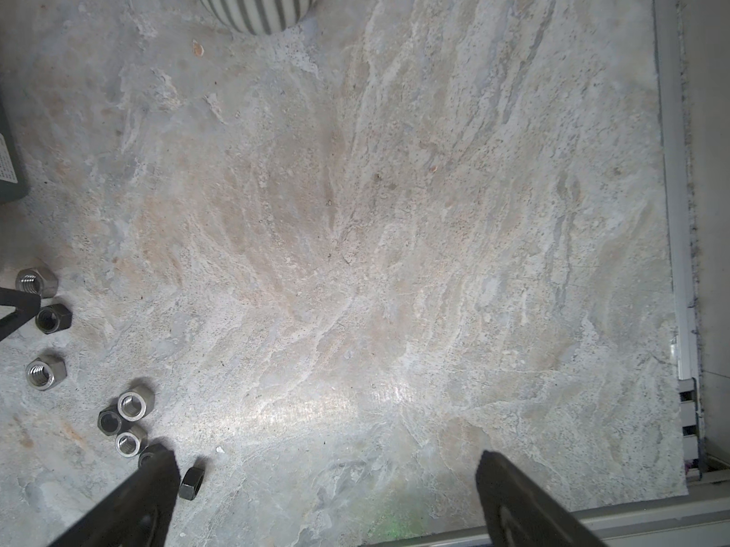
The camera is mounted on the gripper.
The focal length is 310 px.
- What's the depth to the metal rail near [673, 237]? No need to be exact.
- That's 11 inches.
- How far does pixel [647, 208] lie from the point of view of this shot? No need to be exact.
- Close to 11 inches.
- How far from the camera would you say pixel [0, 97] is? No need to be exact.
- I'd estimate 8 inches.
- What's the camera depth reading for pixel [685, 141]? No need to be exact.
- 11 inches or so.
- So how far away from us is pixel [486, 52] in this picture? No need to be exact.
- The camera is 10 inches from pixel [486, 52].
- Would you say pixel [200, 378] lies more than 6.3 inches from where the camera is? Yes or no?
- yes
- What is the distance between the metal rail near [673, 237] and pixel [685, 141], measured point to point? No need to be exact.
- 3 inches or so.
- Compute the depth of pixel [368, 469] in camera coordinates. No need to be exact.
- I'd estimate 10 inches.
